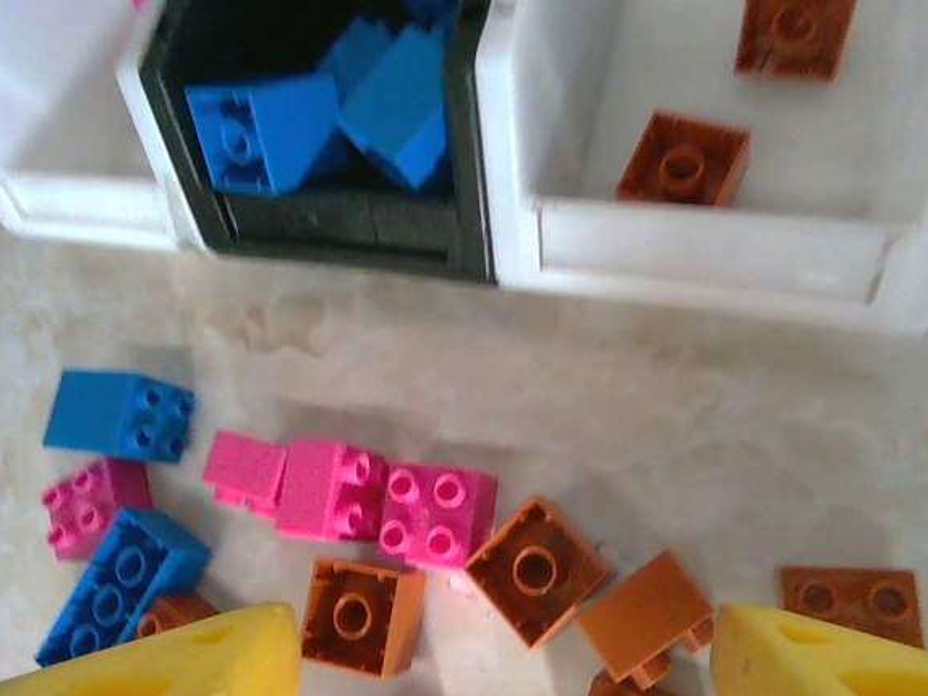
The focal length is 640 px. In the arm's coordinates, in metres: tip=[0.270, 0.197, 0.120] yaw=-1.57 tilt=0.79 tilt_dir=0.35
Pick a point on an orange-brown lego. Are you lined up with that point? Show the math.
Orange-brown lego: pixel (875, 602)
Going straight down, the gripper lands at: (604, 609)
Error right in the image ≈ 0.065 m
Error up in the image ≈ 0.002 m
Image right, in the arm's axes = (cos(yaw), sin(yaw)) = (cos(-1.57), sin(-1.57)) = (0.001, -1.000)
Image up, in the arm's axes = (-sin(yaw), cos(yaw)) = (1.000, 0.001)
Move = error right × image right + error up × image up = 0.065 × (0.001, -1.000) + 0.002 × (1.000, 0.001) = (0.002, -0.065) m
Goal = tip + move = (0.270, 0.197) + (0.002, -0.065) = (0.272, 0.132) m
Distance to move = √(0.002² + (-0.065)²) = 0.065 m
Lined up (within 0.02 m)? 0.065 ≥ 0.02, so no
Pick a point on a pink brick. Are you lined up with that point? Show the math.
Pink brick: pixel (83, 502)
Going straight down, the gripper lands at: (604, 609)
Error right in the image ≈ -0.204 m
Error up in the image ≈ 0.036 m
Image right, in the arm's axes = (cos(yaw), sin(yaw)) = (cos(-1.57), sin(-1.57)) = (0.001, -1.000)
Image up, in the arm's axes = (-sin(yaw), cos(yaw)) = (1.000, 0.001)
Move = error right × image right + error up × image up = -0.204 × (0.001, -1.000) + 0.036 × (1.000, 0.001) = (0.036, 0.204) m
Goal = tip + move = (0.270, 0.197) + (0.036, 0.204) = (0.306, 0.401) m
Distance to move = √(0.036² + 0.204²) = 0.207 m
Lined up (within 0.02 m)? 0.207 ≥ 0.02, so no
